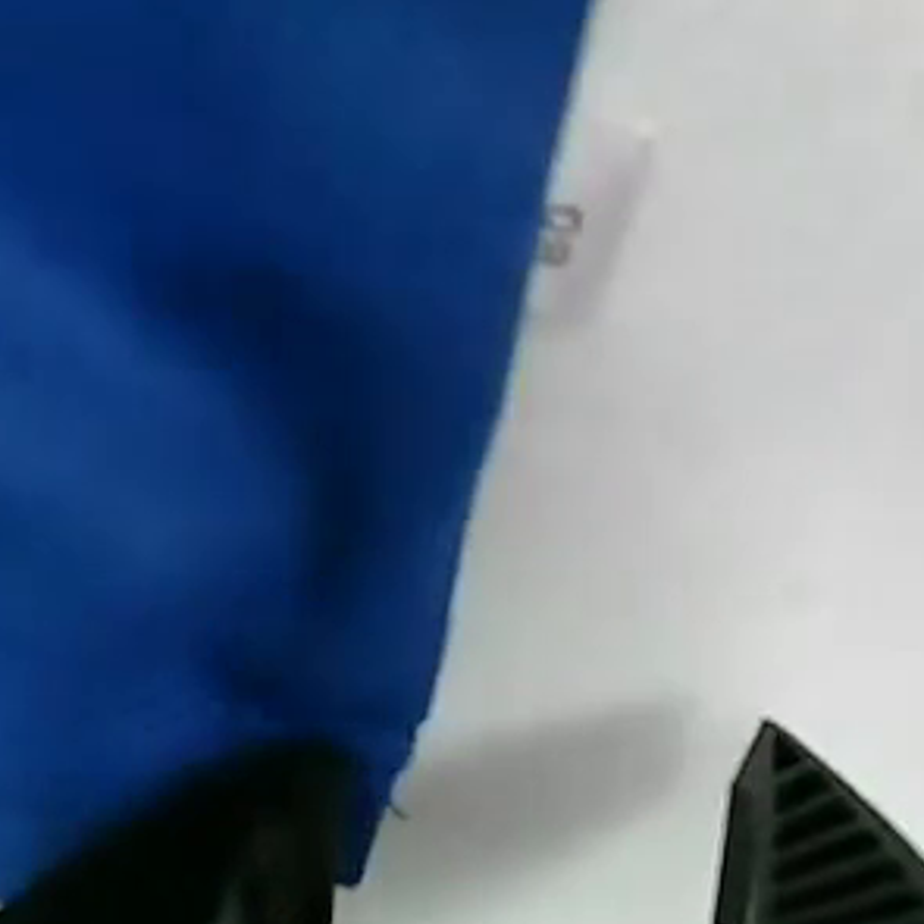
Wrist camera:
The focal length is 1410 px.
### Give me the longest visible dimension of the small white tag @ (609,148).
about 1.6 cm

